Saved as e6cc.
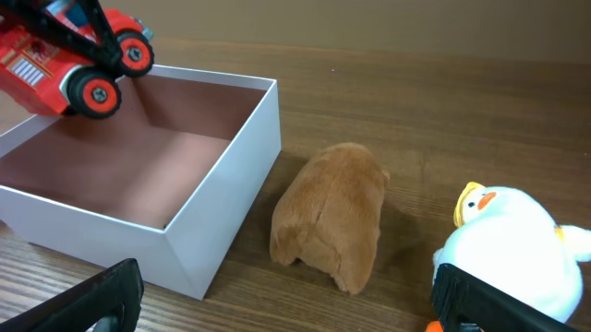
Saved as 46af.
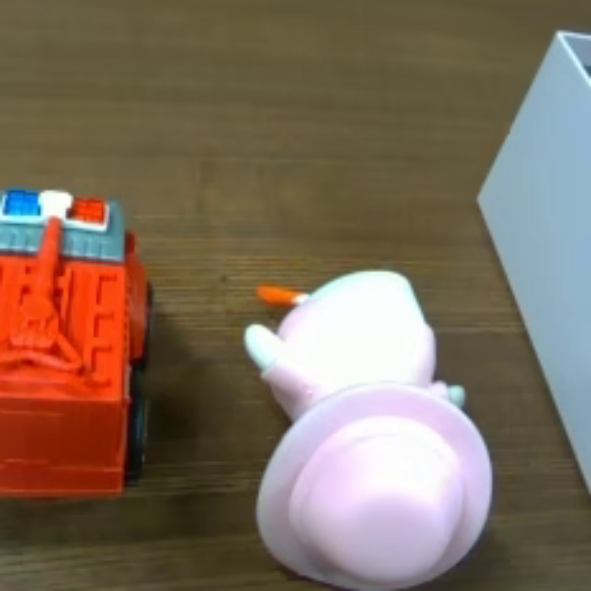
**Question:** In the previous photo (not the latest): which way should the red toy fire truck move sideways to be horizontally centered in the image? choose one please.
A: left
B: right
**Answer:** B: right

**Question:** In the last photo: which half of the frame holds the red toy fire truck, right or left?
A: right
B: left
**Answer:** B: left

